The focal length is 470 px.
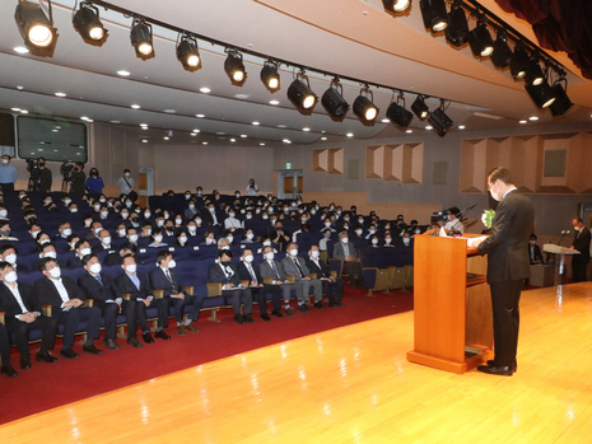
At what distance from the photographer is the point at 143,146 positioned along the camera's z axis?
20.4m

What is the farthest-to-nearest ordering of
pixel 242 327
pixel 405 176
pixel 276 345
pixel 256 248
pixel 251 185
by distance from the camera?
1. pixel 251 185
2. pixel 405 176
3. pixel 256 248
4. pixel 242 327
5. pixel 276 345

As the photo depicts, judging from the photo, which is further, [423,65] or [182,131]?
[182,131]

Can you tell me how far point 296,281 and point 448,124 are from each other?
431cm

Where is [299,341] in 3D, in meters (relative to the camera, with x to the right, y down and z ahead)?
(0.05, 1.15, 4.51)

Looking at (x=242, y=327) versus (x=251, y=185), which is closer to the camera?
(x=242, y=327)

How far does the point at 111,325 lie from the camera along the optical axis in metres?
5.66

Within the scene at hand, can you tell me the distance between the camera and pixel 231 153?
21.6 m

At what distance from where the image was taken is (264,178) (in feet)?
71.0

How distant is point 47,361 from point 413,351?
3.79m

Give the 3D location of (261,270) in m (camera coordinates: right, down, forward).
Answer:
(-0.51, 0.74, 7.31)

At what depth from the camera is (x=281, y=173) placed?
21.4 metres

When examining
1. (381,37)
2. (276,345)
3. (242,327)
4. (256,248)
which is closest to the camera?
(276,345)

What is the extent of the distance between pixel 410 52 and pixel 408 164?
1053cm

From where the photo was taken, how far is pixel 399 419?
279 cm

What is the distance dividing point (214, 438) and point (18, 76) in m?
8.87

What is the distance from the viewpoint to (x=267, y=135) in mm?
16579

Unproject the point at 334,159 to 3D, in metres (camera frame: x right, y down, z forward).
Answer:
(1.59, -2.53, 18.93)

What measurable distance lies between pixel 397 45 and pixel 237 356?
4046mm

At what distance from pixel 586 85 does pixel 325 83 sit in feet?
14.5

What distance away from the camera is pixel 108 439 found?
277 centimetres

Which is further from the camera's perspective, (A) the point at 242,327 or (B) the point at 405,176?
(B) the point at 405,176

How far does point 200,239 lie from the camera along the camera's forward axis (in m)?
9.01
